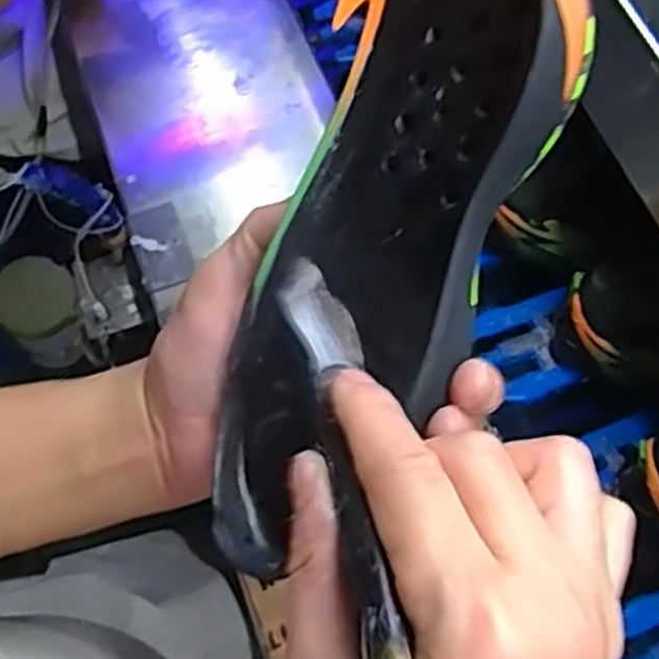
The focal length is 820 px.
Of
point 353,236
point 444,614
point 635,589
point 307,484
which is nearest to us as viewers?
point 444,614

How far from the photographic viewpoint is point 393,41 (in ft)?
0.922

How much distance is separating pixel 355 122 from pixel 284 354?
0.095m

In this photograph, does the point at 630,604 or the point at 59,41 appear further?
the point at 59,41

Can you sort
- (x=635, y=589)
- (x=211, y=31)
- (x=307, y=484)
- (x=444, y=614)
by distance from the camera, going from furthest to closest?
1. (x=211, y=31)
2. (x=635, y=589)
3. (x=307, y=484)
4. (x=444, y=614)

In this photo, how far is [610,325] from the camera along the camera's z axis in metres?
0.696

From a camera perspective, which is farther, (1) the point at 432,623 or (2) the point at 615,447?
(2) the point at 615,447

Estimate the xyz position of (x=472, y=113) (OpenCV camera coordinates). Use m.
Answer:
(0.048, -0.072, 0.267)

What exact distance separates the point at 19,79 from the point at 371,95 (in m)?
0.880

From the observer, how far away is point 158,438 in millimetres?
346

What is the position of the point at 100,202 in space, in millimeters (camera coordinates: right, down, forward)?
(-207, -115, 750)

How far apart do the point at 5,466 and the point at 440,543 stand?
221 mm

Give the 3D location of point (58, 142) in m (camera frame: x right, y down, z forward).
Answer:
(-0.325, -0.226, 0.990)

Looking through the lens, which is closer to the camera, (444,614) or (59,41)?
(444,614)

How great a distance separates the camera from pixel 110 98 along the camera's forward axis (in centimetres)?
95.3

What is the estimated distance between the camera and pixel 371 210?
0.300 metres

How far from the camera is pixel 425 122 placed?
0.924 ft

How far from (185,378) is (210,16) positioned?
0.692m

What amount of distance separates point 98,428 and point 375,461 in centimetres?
17.5

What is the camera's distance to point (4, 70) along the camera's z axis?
1020mm

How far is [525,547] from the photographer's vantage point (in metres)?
0.205

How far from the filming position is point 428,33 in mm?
274

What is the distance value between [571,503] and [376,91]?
0.157 metres
